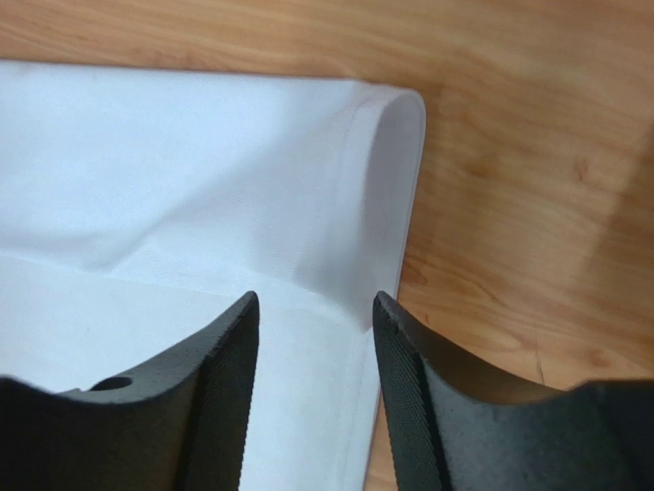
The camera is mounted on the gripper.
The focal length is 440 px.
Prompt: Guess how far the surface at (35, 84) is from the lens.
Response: 0.234 m

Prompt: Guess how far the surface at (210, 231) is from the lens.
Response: 0.229 m

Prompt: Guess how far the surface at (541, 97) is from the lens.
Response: 0.169 m

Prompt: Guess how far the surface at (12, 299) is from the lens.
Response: 0.292 m

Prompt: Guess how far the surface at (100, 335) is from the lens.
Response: 0.277 m

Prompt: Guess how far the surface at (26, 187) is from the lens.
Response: 0.258 m

